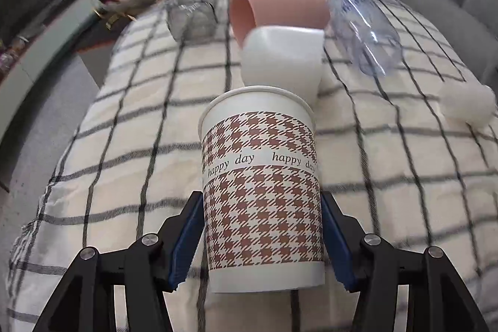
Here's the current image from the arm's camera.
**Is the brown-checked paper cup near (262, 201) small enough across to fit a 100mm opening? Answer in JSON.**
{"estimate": true}

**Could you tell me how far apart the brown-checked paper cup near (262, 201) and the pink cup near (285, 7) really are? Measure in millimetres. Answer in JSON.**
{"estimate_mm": 209}

